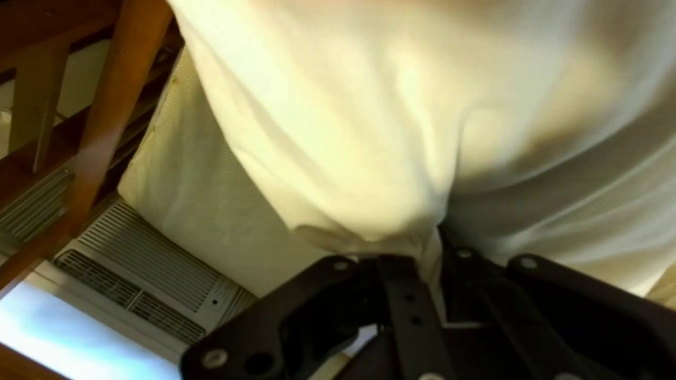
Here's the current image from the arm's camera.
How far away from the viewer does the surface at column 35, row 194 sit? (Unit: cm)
About 100.6 cm
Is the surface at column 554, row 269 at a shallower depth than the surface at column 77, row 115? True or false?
True
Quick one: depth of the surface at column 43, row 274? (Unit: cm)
About 98.0 cm
